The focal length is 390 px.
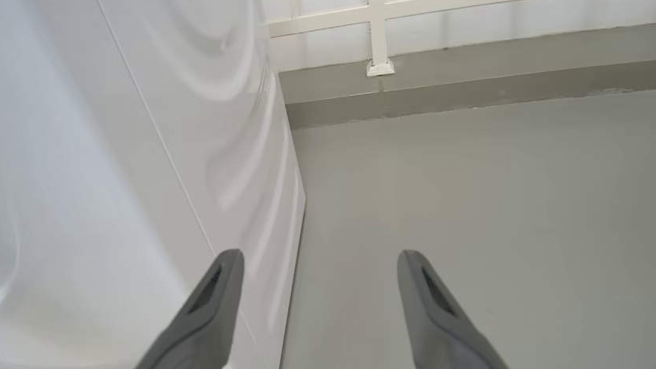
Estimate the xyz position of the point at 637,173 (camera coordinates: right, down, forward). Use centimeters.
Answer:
(56.8, -2.0, 73.9)

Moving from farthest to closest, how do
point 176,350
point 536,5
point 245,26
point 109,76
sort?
1. point 536,5
2. point 245,26
3. point 109,76
4. point 176,350

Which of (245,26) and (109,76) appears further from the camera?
(245,26)

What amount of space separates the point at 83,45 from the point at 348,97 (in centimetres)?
88.6

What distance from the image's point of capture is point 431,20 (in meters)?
1.217

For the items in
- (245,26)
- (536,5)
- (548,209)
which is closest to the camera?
(245,26)

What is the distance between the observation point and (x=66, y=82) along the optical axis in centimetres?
19.3

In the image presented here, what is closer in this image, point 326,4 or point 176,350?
point 176,350

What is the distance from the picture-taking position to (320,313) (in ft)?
1.865

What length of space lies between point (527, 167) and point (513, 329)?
401mm

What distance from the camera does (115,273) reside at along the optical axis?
0.894 ft

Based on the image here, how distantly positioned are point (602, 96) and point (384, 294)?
82.1cm

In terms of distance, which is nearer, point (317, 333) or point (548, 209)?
point (317, 333)

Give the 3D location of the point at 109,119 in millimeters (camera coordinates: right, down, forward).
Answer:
(-124, -37, 218)

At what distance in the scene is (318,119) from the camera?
1090 millimetres

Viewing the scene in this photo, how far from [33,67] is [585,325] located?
61.8 cm

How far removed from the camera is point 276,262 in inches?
20.72

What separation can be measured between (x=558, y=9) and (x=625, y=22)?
205 mm

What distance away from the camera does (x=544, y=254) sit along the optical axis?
606mm

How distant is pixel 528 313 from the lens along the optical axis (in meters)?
0.523

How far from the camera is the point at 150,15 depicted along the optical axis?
273 millimetres

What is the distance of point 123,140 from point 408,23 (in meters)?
1.144

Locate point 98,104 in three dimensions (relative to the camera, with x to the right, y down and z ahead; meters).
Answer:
(-0.126, -0.043, 0.210)
